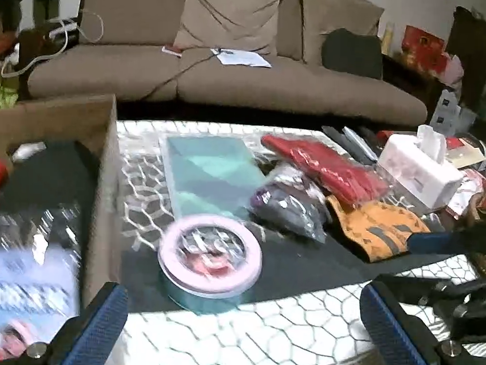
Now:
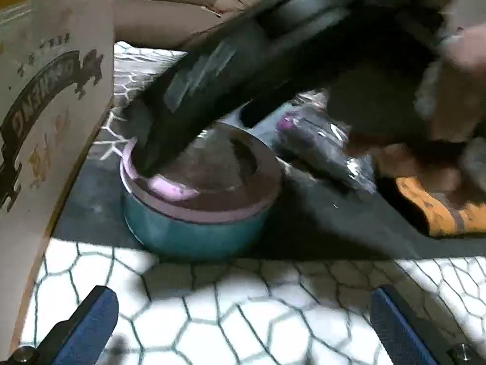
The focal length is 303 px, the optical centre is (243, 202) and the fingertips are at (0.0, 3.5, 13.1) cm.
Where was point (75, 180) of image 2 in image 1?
[123, 270]
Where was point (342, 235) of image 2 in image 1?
[306, 275]
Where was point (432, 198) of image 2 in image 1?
[370, 234]
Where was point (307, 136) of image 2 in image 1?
[274, 209]
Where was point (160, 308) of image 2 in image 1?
[204, 342]
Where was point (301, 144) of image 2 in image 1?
[270, 213]
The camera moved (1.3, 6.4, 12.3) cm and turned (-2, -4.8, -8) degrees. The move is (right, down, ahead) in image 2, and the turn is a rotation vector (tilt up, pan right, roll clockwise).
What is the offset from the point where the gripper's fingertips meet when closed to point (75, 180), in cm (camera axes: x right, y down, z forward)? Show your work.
In image 1: (123, 270)
Lens distortion: too large to triangulate
Depth ≈ 21.5 cm
Right of the camera ≈ -13.5 cm
Down from the camera ≈ -1.8 cm
Offset = (right, down, depth) - fingertips = (-13.5, -1.8, 21.5) - (0.0, 3.5, 13.1) = (-13.5, -5.3, 8.4) cm
Would closing now pinch that exact spot? no
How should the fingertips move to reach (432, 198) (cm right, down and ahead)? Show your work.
In image 1: (370, 234)
Lens distortion: too large to triangulate
Depth ≈ 27.1 cm
Right of the camera ≈ 19.6 cm
Down from the camera ≈ -0.4 cm
Offset = (right, down, depth) - fingertips = (19.6, -0.4, 27.1) - (0.0, 3.5, 13.1) = (19.6, -3.9, 14.0) cm
Would closing now pinch that exact spot? no
